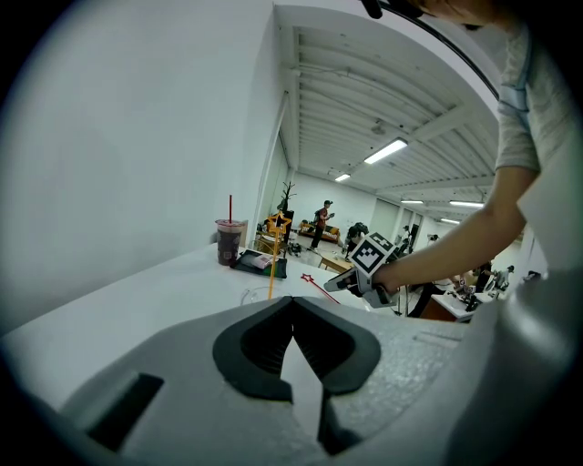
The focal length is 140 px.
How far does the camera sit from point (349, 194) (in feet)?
15.778

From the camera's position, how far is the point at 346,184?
476.2 centimetres

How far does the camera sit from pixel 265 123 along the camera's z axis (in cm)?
114.9

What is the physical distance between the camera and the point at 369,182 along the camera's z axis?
448.7 cm

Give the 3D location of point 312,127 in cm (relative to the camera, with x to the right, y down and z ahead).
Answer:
(44.5, -210.9, 247.2)

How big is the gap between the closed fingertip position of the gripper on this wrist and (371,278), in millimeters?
218

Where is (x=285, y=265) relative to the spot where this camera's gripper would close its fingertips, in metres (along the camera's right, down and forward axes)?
(-0.030, 0.080, 0.382)

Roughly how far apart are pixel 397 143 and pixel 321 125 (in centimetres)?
146.4

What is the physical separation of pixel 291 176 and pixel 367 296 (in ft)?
16.145

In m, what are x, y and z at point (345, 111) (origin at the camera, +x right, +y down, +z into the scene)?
(0.856, -1.863, 1.702)

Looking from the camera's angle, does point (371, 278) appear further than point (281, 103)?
No

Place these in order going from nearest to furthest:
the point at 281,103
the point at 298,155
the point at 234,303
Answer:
the point at 234,303 < the point at 281,103 < the point at 298,155

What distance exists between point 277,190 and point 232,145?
9.959 ft

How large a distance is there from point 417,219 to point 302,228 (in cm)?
479.6

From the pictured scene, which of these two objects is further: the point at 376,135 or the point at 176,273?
the point at 376,135

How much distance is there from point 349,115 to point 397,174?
101.03 inches

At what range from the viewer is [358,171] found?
12.522ft

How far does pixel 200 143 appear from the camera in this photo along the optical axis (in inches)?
19.36

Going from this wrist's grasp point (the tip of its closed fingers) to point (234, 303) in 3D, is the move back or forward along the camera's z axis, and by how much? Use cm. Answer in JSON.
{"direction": "forward", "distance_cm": 16.4}

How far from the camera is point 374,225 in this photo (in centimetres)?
473.5

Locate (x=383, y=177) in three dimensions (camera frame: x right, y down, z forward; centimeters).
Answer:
(295.3, -166.5, 377.0)

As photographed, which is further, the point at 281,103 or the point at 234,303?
the point at 281,103

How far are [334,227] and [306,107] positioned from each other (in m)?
3.919

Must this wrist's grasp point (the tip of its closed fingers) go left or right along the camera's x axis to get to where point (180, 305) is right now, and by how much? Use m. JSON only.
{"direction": "left", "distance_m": 0.236}

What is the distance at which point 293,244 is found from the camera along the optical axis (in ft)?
12.778

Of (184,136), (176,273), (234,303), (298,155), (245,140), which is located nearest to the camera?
(234,303)

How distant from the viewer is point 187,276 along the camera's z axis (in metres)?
0.309
